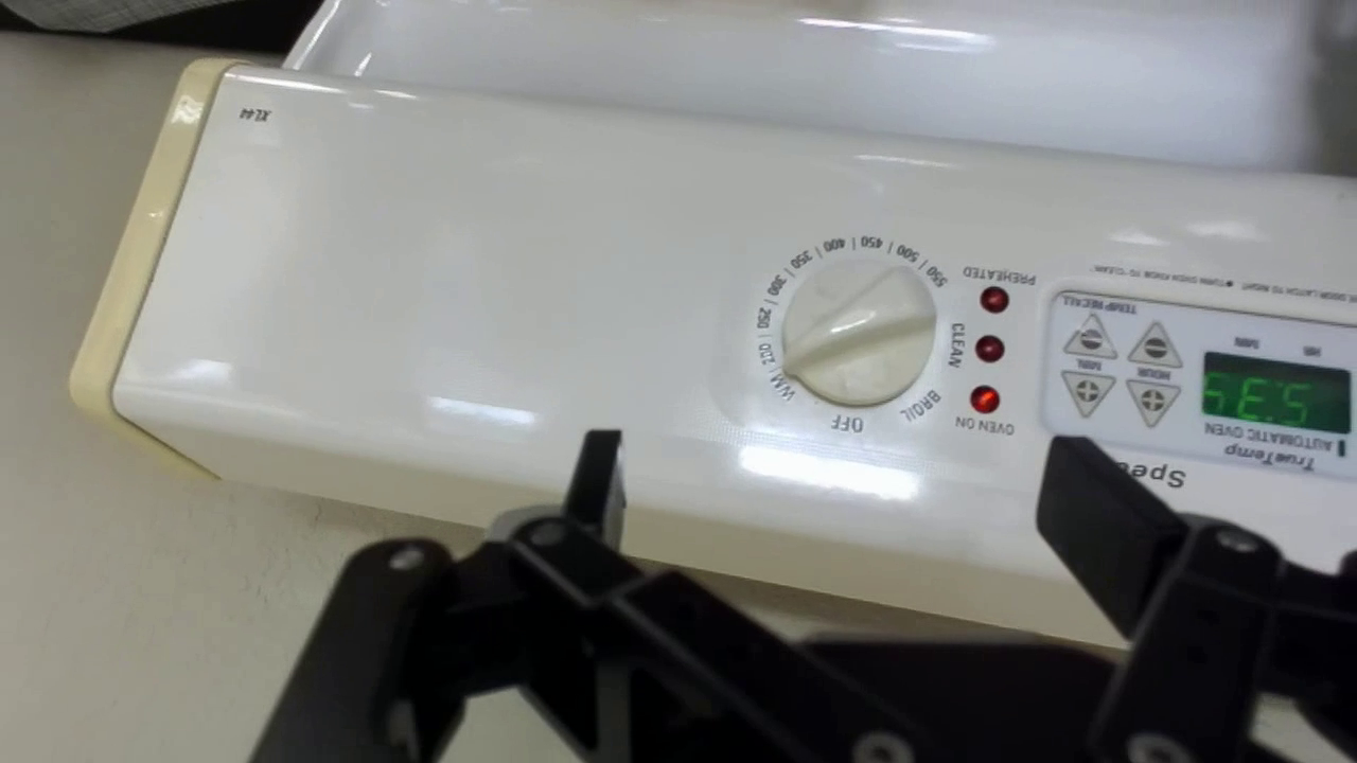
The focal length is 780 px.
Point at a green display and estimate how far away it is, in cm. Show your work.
Pixel: (1278, 393)
Opposite edges: (1273, 424), (1281, 361)
Size in pixels = √((1281 - 1273)² + (424 - 361)²) = 64 px
Real size ≈ 2.1 cm
Distance from the camera = focal length × real size / size in pixels = 780 × 2.1 / 64 = 25.6 cm
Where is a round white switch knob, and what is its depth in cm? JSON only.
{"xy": [861, 334], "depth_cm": 25.5}
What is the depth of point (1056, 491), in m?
0.154
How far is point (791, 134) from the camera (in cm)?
29.1
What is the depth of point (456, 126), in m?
0.307
